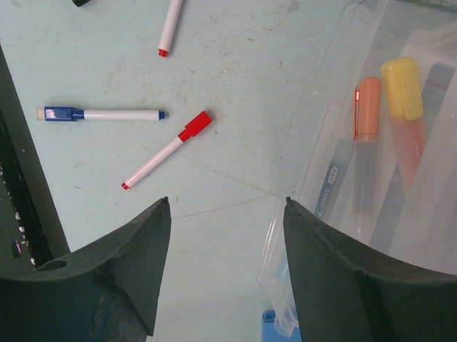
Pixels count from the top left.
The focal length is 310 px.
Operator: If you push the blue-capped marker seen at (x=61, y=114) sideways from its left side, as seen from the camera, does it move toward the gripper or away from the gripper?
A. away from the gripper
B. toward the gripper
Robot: B.
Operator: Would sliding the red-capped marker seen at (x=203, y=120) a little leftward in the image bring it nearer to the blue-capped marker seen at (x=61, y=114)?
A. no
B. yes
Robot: B.
